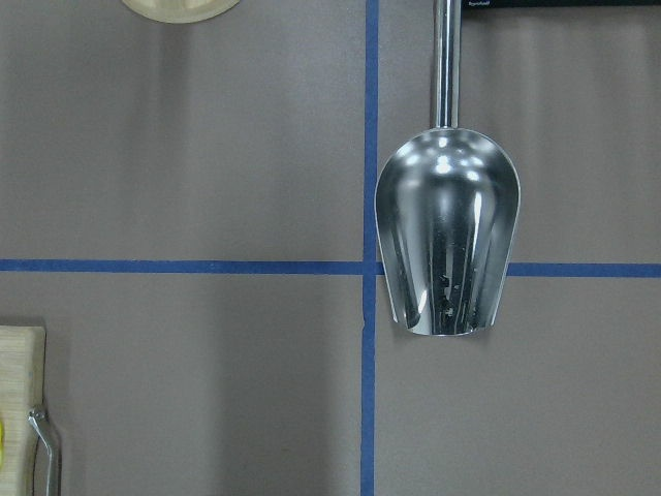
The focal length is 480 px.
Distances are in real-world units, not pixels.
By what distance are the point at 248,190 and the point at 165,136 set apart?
82mm

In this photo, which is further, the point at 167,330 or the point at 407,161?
the point at 167,330

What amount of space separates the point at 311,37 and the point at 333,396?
11.09 inches

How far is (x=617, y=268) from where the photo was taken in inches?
13.73

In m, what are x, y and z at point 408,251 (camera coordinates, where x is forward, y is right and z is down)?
(0.327, 0.052, 0.004)

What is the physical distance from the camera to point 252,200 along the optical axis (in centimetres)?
37.7

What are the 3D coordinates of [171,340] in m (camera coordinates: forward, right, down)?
(0.376, -0.126, 0.074)

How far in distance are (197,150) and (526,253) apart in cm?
26.7

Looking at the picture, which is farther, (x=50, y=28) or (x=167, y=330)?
(x=50, y=28)

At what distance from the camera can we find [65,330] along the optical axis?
15.14 inches

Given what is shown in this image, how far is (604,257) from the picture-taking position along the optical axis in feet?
1.149

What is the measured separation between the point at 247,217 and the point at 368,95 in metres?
0.135

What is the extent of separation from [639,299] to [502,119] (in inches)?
6.51

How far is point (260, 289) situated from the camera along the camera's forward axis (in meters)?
0.372

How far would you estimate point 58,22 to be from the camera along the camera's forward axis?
0.404 meters

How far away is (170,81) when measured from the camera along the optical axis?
0.390 metres

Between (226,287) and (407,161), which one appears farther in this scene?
(226,287)

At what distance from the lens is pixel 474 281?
0.325 metres

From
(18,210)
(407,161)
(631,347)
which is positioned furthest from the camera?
(18,210)

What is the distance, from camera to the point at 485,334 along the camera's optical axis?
354 mm

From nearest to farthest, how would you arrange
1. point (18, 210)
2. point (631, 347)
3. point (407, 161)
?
point (407, 161) < point (631, 347) < point (18, 210)

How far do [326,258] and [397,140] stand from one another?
0.107 m

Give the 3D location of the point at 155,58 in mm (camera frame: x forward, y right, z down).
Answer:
(393, -145, -155)
